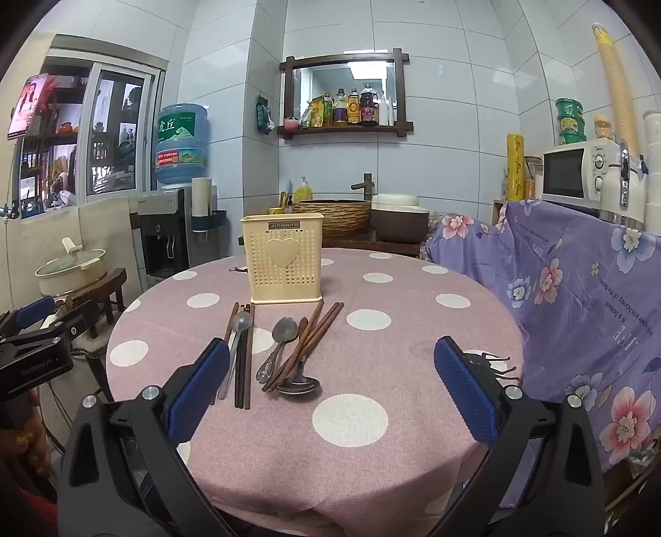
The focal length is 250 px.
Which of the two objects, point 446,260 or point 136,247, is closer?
point 446,260

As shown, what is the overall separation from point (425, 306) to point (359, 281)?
0.170 meters

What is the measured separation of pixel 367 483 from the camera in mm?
140

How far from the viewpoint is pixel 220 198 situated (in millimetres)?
1154

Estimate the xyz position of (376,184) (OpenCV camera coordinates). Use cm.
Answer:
(25.7, -46.1, 135.9)

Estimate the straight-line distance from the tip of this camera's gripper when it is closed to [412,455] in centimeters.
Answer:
14.3

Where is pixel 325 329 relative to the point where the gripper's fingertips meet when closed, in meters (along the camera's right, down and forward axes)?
(-0.010, 0.056, 0.236)

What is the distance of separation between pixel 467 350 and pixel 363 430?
192mm

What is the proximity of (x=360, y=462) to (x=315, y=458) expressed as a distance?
0.123ft

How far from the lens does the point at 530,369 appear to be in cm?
57.9

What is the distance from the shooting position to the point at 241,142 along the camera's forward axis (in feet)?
3.435

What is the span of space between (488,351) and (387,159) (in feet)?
4.081

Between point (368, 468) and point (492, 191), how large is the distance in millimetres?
1504

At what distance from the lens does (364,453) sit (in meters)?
0.170

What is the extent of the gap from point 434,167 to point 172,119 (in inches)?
53.45

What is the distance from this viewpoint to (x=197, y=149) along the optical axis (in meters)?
0.979

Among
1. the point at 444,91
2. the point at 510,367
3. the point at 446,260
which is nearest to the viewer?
the point at 510,367

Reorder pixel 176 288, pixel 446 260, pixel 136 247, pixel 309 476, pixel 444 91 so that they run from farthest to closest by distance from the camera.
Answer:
pixel 444 91, pixel 136 247, pixel 446 260, pixel 176 288, pixel 309 476

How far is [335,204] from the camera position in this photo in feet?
3.355

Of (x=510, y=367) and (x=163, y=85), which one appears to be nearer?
(x=510, y=367)

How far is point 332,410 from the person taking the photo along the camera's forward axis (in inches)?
8.72

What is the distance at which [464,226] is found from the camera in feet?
2.857

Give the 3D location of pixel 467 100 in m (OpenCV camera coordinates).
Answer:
(0.784, -0.961, 1.076)

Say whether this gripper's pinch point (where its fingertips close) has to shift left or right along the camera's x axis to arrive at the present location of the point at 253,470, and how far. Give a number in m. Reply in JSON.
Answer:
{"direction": "left", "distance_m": 0.064}

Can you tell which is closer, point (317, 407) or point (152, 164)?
point (317, 407)

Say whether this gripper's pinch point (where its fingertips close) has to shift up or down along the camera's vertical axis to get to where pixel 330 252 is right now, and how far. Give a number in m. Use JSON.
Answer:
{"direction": "up", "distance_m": 0.083}

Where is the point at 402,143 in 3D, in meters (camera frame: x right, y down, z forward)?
(0.395, -0.682, 1.258)
